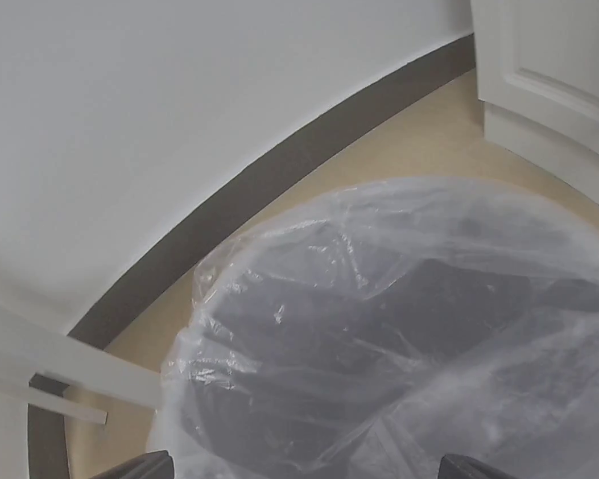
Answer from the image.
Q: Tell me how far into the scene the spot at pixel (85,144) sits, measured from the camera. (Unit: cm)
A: The camera is 38.6 cm from the spot at pixel (85,144).
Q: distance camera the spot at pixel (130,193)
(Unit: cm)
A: Looks like 45.9 cm.
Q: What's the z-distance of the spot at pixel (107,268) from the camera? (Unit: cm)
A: 49.3 cm.
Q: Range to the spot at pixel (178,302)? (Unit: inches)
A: 21.3 in.
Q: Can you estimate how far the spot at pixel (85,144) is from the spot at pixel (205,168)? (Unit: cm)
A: roughly 19.8 cm
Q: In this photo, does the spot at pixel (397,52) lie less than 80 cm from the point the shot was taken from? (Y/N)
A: Y
